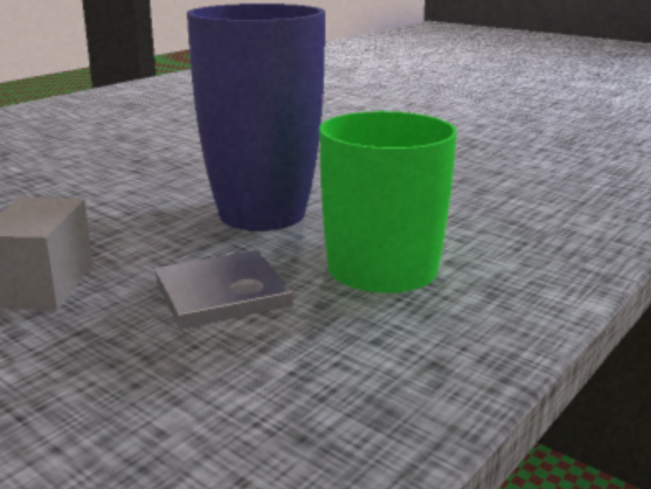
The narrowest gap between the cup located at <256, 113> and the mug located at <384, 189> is 34 millimetres.
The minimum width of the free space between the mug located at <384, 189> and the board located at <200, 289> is 34 millimetres.
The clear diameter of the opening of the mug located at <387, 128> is 75 millimetres.
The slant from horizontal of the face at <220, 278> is 0 deg.
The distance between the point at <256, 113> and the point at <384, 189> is 112 millimetres.
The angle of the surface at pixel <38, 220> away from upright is 90 deg.
